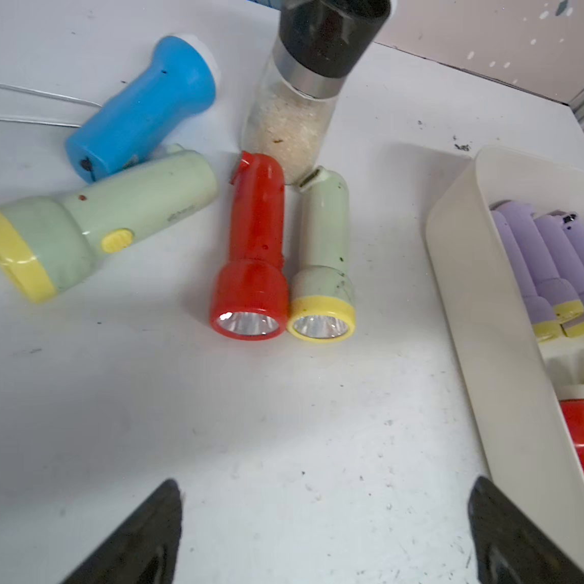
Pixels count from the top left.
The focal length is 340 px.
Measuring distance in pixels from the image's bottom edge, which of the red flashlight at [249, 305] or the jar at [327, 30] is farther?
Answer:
the jar
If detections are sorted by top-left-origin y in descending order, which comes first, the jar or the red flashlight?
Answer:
the red flashlight
